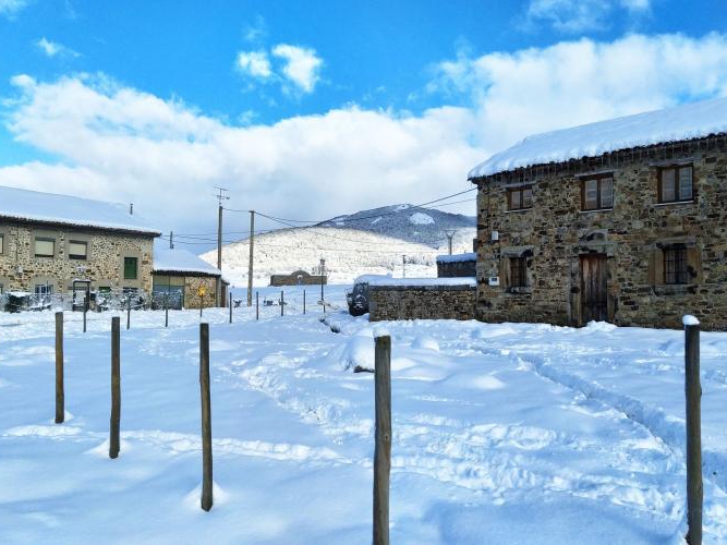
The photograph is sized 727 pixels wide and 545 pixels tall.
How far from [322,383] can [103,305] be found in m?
22.3

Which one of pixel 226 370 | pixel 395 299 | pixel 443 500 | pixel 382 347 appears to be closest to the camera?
pixel 382 347

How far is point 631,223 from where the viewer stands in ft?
56.8

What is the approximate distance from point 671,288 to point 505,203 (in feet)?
19.3

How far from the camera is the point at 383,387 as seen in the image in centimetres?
363

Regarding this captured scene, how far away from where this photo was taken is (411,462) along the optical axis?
541 centimetres

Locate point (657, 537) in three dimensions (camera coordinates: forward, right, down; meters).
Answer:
(3.94, 2.04, 1.85)

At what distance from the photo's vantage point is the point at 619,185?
17414mm

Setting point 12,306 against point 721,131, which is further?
point 12,306

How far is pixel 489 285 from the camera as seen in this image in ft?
65.9

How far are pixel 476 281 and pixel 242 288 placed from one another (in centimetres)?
4491

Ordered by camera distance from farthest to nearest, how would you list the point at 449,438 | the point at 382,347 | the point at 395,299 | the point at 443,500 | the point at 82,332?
1. the point at 395,299
2. the point at 82,332
3. the point at 449,438
4. the point at 443,500
5. the point at 382,347

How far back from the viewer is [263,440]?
614 centimetres

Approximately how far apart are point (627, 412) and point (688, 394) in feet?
10.1

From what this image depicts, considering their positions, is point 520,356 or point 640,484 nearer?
point 640,484

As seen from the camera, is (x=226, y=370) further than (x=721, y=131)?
No

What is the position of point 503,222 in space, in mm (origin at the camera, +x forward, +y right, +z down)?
(19759, 4928, -1756)

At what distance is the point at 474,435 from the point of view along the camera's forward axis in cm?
611

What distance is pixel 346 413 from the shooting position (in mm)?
7001

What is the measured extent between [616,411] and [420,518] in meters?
3.69

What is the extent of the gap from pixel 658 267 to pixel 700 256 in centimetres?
112

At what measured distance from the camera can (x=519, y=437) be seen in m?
6.02

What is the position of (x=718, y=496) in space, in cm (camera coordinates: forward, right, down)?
(451, 281, 178)
